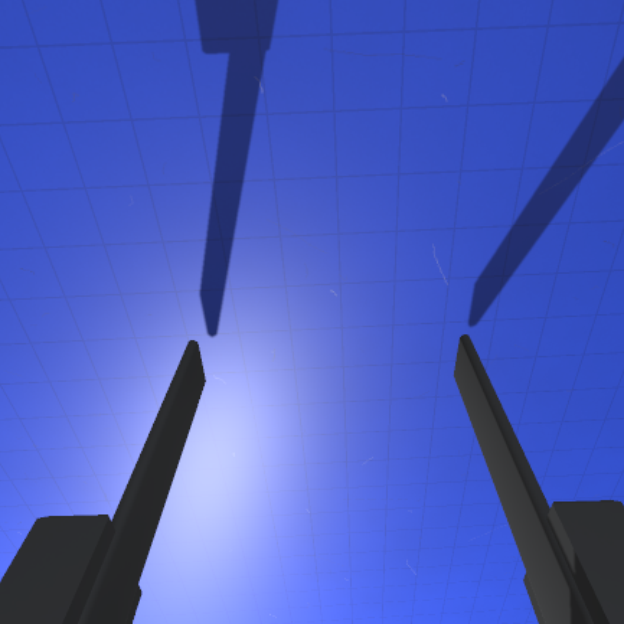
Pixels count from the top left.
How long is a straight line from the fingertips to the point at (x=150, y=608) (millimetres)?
204 mm.
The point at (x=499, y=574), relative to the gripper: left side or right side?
Right.
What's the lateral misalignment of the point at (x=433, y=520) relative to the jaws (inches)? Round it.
Right 2 in.
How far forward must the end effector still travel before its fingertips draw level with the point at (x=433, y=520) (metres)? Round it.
0.01 m.
